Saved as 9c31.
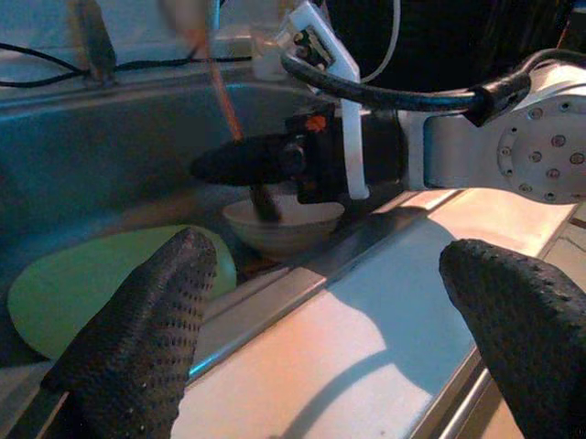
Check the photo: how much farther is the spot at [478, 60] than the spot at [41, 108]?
0.074 m

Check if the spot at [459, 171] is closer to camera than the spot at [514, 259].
No

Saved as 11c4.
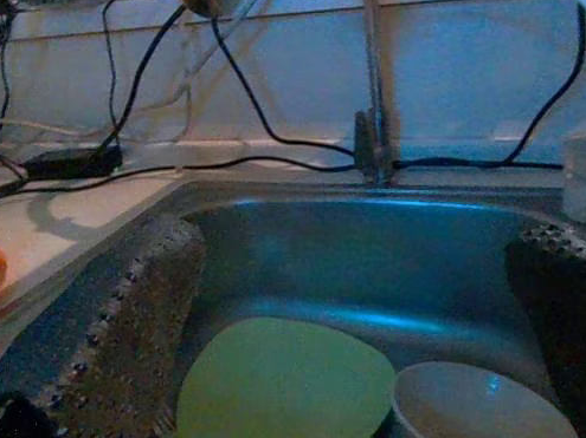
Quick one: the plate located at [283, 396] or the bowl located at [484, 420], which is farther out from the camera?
The plate

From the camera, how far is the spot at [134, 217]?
0.558 m

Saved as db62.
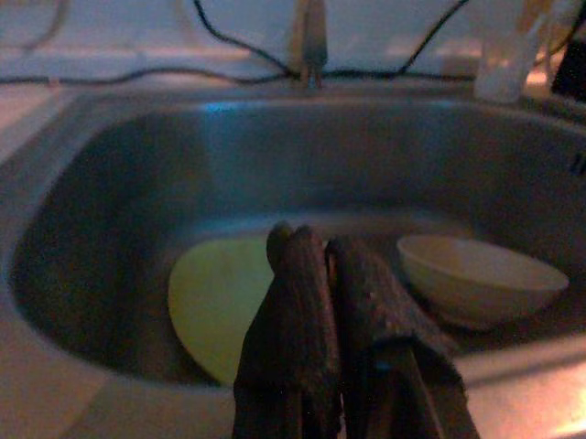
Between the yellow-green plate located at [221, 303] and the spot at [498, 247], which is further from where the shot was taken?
The spot at [498, 247]

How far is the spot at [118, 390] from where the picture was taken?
0.106 m

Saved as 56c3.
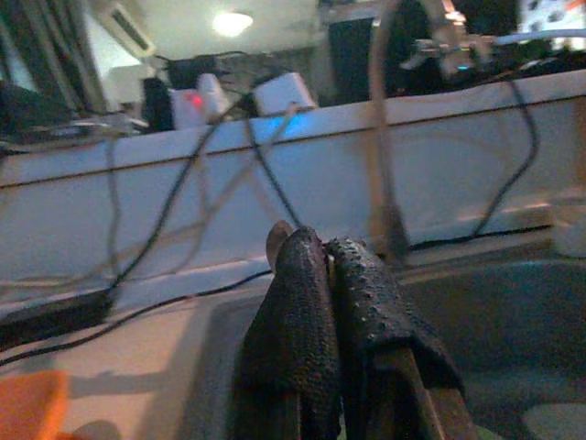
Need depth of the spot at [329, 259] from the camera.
0.089 m

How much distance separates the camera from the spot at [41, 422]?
0.221 m

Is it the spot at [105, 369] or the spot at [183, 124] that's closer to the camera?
The spot at [105, 369]

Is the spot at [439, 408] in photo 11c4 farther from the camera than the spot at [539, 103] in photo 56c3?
No

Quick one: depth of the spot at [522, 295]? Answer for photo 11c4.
0.092 m

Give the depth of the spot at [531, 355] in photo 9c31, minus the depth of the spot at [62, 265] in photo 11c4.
-0.409 m

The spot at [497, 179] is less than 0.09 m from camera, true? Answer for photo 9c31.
No

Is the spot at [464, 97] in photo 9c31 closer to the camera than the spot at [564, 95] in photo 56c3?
Yes

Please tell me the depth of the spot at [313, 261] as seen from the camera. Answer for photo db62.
0.076 m

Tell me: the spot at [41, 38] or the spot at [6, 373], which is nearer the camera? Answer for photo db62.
The spot at [6, 373]

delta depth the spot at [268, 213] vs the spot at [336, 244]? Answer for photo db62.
0.368 m

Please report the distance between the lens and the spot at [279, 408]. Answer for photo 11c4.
0.479 m

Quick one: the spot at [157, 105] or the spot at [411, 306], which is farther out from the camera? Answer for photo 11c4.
The spot at [157, 105]

